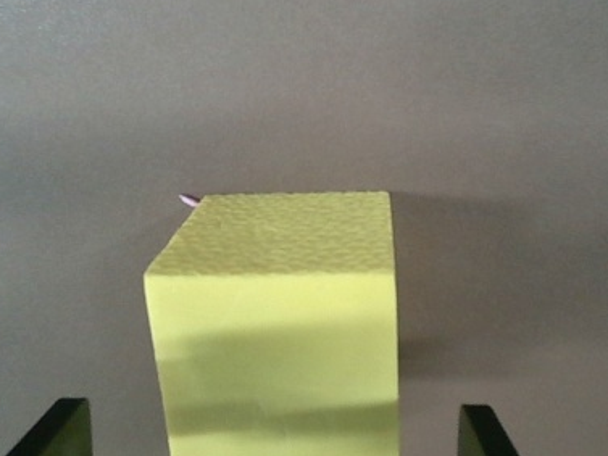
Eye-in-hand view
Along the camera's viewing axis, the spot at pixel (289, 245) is 15.8 centimeters out.
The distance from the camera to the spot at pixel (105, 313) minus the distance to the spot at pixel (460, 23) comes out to 4.8 centimeters.
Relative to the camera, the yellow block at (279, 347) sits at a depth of 14.8 centimeters.
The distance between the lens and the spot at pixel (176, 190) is 20.2 centimeters.
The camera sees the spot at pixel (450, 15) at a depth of 17.4 centimeters.
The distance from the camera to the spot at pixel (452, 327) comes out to 21.0 centimeters.
